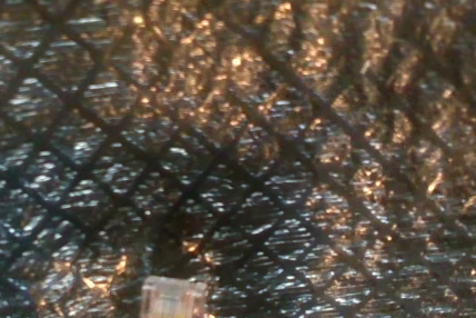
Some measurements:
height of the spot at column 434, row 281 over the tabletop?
Its height is 0.000 metres.
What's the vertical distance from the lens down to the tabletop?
The camera is at 0.118 metres.
